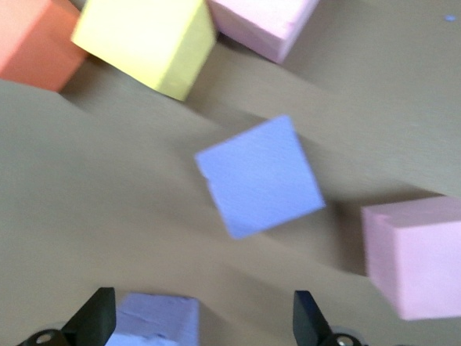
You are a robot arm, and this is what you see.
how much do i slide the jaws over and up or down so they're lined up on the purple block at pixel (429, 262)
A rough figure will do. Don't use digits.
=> right: thirteen centimetres, up: two centimetres
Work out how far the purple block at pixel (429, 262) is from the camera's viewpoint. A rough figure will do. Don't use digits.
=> eighteen centimetres
